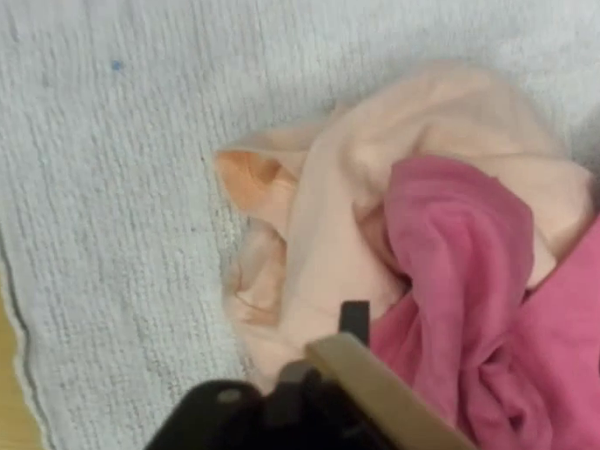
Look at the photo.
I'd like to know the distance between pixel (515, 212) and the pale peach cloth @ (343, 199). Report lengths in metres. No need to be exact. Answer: Around 0.07 metres.
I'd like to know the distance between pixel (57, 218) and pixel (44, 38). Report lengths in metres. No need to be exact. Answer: Around 0.09 metres.
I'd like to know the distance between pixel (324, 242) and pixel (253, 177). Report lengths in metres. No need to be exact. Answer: Around 0.05 metres.
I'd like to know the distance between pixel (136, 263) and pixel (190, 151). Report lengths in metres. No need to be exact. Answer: Around 0.06 metres.
